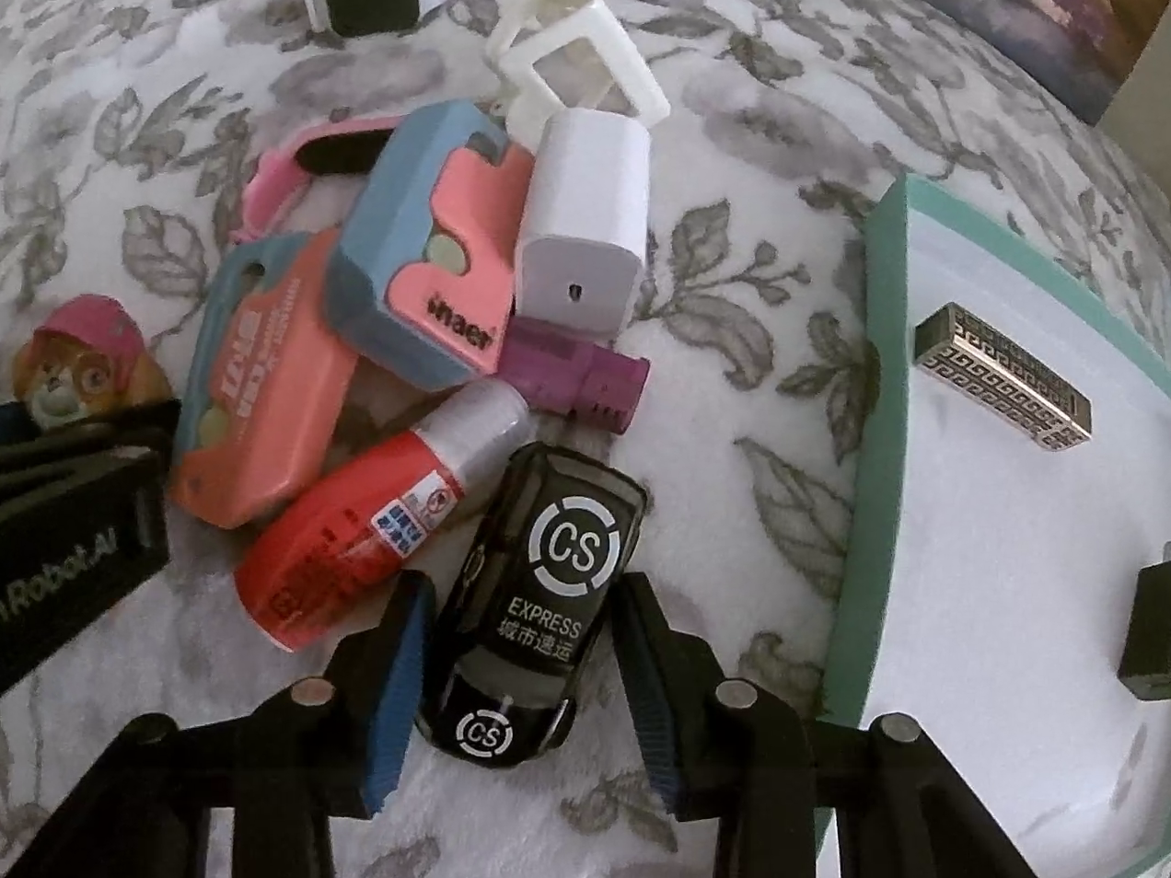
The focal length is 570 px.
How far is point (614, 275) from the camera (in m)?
0.12
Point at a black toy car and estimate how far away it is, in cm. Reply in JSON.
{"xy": [524, 613], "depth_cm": 10.1}
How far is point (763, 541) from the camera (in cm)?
13.0
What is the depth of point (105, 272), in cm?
14.8
